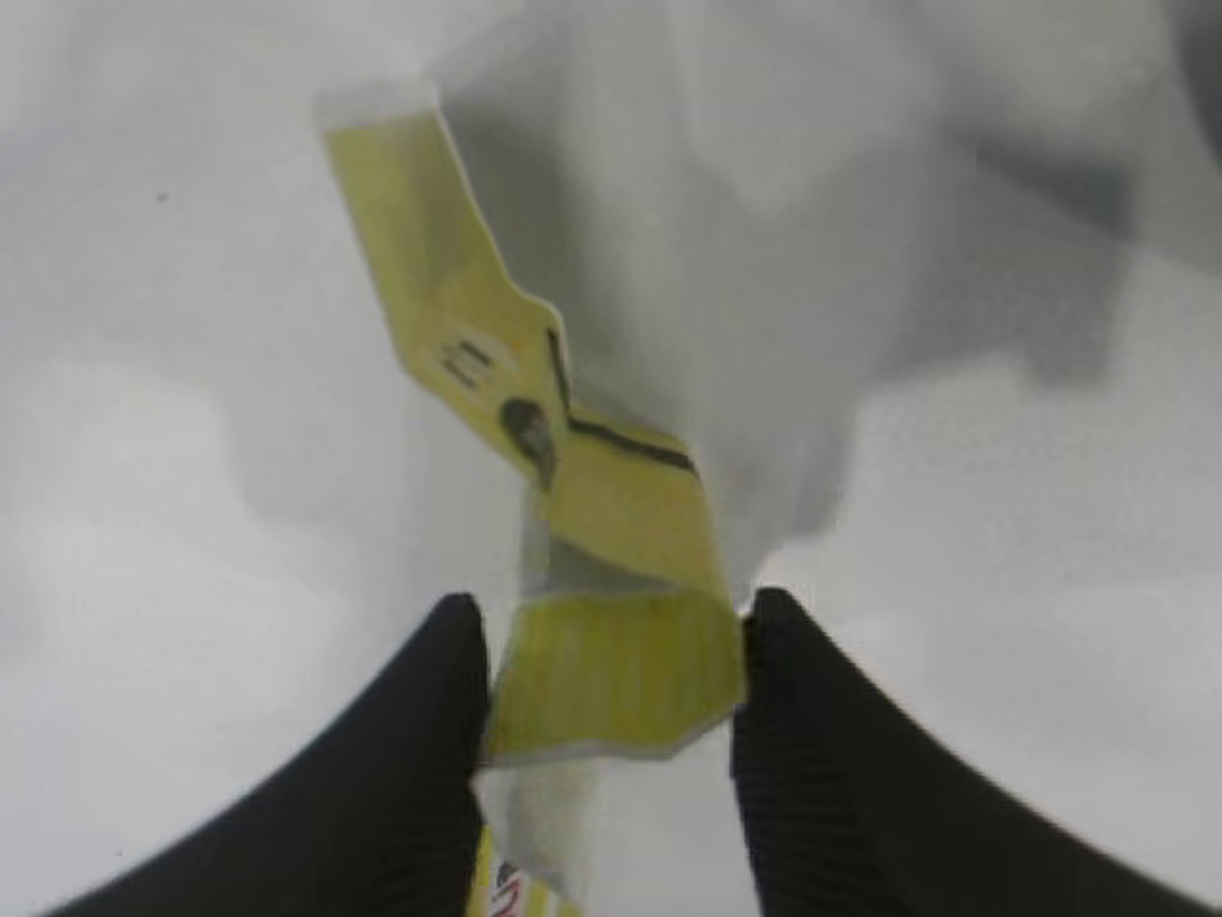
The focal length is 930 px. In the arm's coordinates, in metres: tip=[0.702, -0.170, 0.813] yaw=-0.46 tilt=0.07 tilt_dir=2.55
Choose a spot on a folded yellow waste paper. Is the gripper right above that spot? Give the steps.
Folded yellow waste paper: at (571, 516)
Spot straight below the gripper: (606, 619)
Gap right in the image ≈ -0.004 m
Gap up in the image ≈ 0.015 m
Image right, in the arm's axes = (cos(yaw), sin(yaw)) = (cos(-0.46), sin(-0.46)) = (0.896, -0.444)
Image up, in the arm's axes = (-sin(yaw), cos(yaw)) = (0.444, 0.896)
Move = gap right · image right + gap up · image up = -0.004 · (0.896, -0.444) + 0.015 · (0.444, 0.896) = (0.003, 0.015) m
New position = tip + move = (0.702, -0.170) + (0.003, 0.015) = (0.705, -0.155) m
Distance to move = √(0.003² + 0.015²) = 0.015 m
Lined up (within 0.02 m)? 0.015 < 0.02, so yes
